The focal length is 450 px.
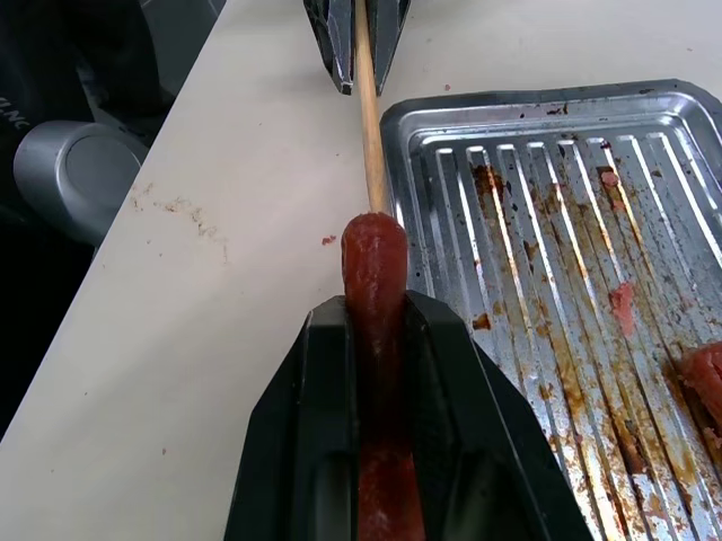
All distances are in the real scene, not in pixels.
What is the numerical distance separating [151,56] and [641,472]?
1088 millimetres

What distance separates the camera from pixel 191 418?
0.143 m

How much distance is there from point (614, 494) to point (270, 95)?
0.672 feet

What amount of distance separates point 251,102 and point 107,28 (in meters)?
0.839

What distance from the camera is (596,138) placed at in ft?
0.625

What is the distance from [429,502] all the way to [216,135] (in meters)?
0.179

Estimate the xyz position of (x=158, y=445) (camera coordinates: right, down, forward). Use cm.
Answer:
(-6.2, 5.5, 13.9)

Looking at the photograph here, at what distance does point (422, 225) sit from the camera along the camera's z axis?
17.1 cm

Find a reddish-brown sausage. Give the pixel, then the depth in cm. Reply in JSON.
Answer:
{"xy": [376, 272], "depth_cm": 8.5}

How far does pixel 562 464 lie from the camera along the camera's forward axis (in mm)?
135

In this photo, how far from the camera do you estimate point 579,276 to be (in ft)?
0.537

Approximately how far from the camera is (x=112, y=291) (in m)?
0.165

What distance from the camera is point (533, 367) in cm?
14.9

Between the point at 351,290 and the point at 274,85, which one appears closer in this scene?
the point at 351,290

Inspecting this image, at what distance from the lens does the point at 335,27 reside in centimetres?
12.9

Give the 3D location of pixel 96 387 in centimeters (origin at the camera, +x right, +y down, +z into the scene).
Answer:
(-8.6, 3.9, 14.7)

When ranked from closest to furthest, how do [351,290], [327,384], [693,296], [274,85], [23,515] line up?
[327,384], [351,290], [23,515], [693,296], [274,85]

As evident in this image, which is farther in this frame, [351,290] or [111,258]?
[111,258]
